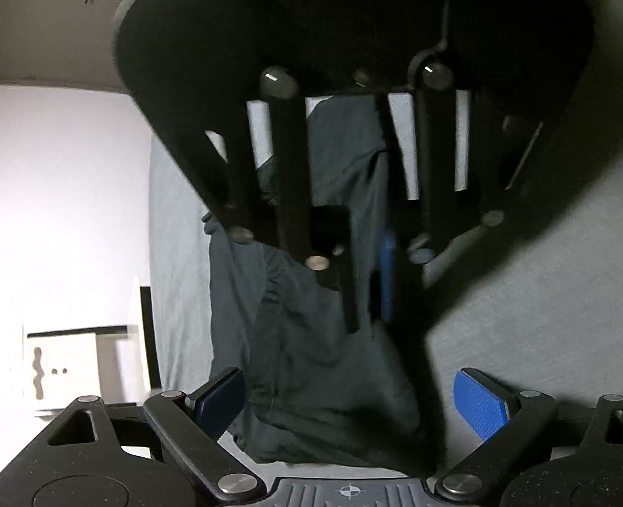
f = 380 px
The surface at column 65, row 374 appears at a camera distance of 47 in.
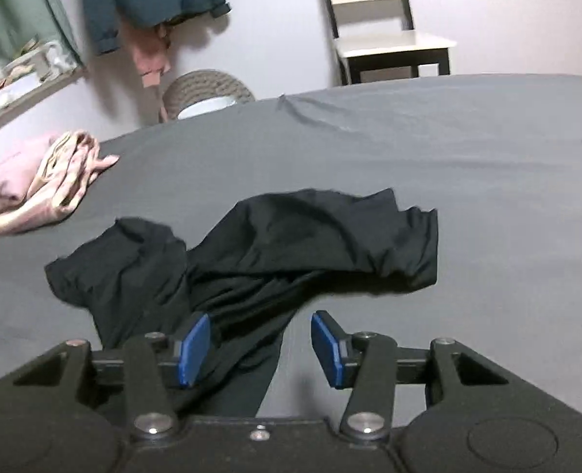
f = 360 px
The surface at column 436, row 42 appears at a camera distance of 41 in.
